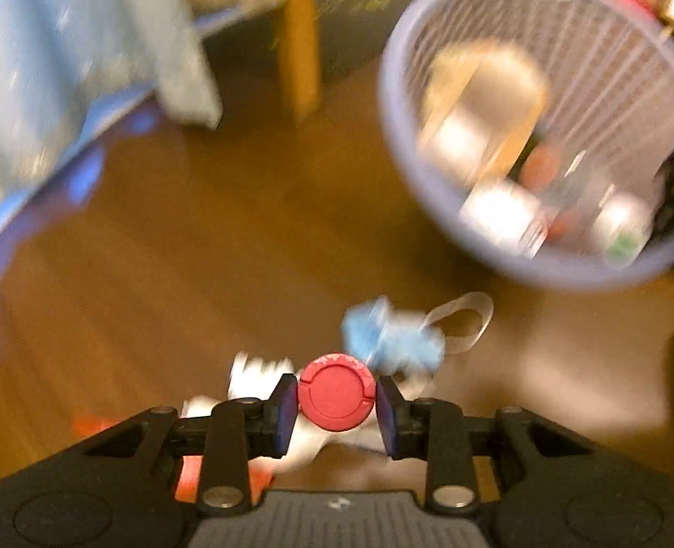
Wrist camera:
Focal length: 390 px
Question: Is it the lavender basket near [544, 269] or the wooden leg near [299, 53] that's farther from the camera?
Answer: The wooden leg is further.

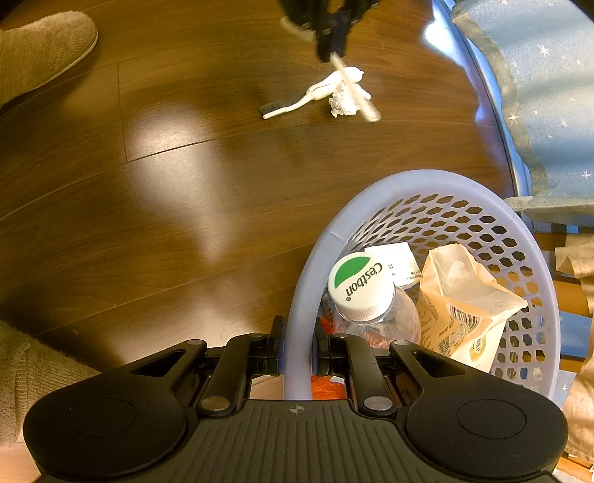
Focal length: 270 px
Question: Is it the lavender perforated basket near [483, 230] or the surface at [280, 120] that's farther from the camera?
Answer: The surface at [280, 120] is further.

